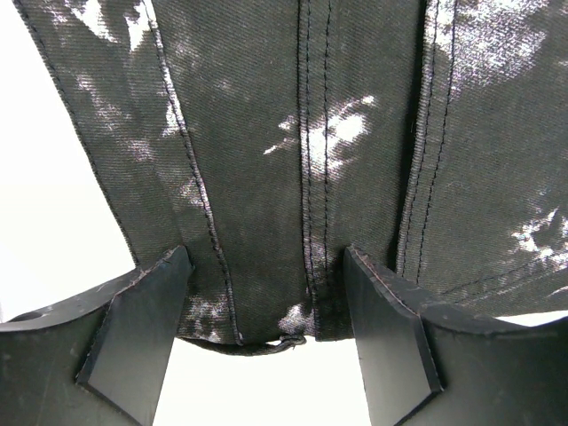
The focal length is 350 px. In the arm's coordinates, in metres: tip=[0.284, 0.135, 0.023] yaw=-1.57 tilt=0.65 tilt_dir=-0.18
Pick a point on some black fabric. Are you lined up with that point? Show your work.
Black fabric: pixel (247, 129)
Going straight down, the gripper lands at: (264, 255)
Offset right in the image ≈ -0.007 m
Offset up in the image ≈ 0.053 m
Image right, in the arm's axes = (cos(yaw), sin(yaw)) = (cos(-1.57), sin(-1.57)) = (0.001, -1.000)
Image up, in the arm's axes = (-sin(yaw), cos(yaw)) = (1.000, 0.001)
Move = offset right * image right + offset up * image up = -0.007 * (0.001, -1.000) + 0.053 * (1.000, 0.001) = (0.053, 0.007) m
Target = tip + move = (0.284, 0.135) + (0.053, 0.007) = (0.337, 0.142) m
Distance to move = sqrt(0.053^2 + 0.007^2) = 0.053 m
Lined up (within 0.02 m)? 0.053 >= 0.02, so no
